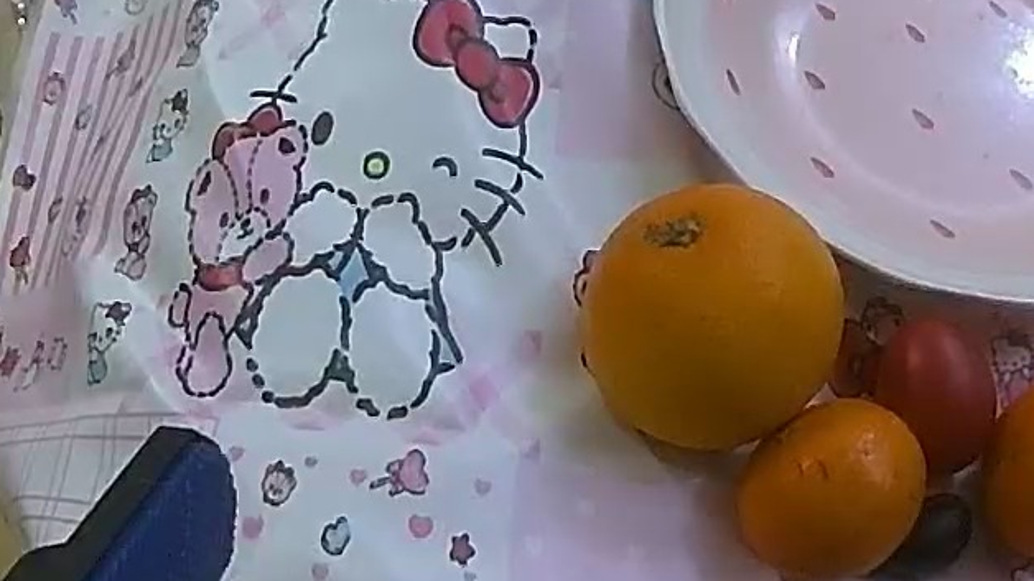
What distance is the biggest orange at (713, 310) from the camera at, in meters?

0.215m

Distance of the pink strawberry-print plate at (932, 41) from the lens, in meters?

0.334m

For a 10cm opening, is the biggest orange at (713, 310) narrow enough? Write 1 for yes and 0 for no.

1

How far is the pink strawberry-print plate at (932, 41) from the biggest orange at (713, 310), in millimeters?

160mm

